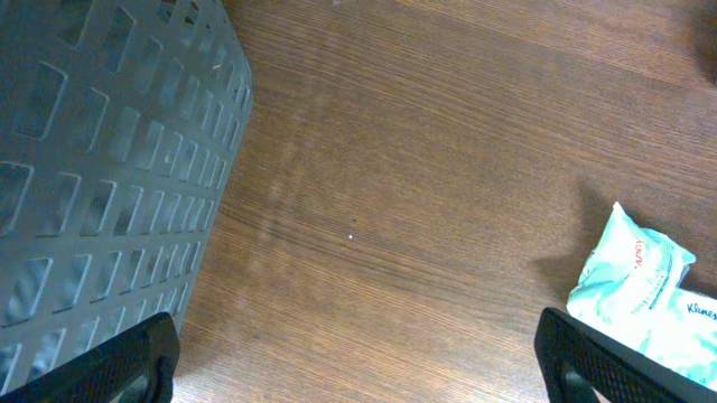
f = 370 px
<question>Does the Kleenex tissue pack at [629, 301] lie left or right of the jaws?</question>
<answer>My answer: right.</answer>
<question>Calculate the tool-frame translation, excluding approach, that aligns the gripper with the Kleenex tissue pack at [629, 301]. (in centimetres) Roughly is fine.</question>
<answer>Shift 22 centimetres right and 13 centimetres down.</answer>
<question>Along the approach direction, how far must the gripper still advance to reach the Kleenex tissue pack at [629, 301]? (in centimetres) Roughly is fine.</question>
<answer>Around 16 centimetres forward.</answer>
